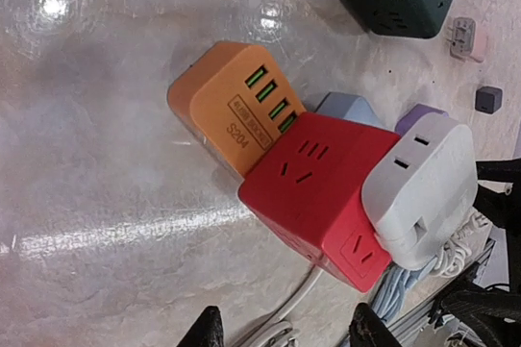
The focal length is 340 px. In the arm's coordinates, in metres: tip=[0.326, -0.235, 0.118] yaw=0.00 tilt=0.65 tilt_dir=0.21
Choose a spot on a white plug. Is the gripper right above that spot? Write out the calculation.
White plug: pixel (419, 191)
Where the gripper would land: (164, 194)
Gap right in the picture ≈ 0.063 m
Gap up in the picture ≈ 0.024 m
Picture right, in the arm's axes = (cos(yaw), sin(yaw)) = (cos(0.00), sin(0.00)) = (1.000, 0.000)
Picture up, in the arm's axes = (-sin(yaw), cos(yaw)) = (0.000, 1.000)
Move = gap right × picture right + gap up × picture up = 0.063 × (1.000, 0.000) + 0.024 × (0.000, 1.000) = (0.063, 0.024) m
Target = tip + move = (0.326, -0.235) + (0.063, 0.024) = (0.389, -0.211) m
Length of the move = √(0.063² + 0.024²) = 0.067 m
Lined up (within 0.02 m)? 0.067 ≥ 0.02, so no
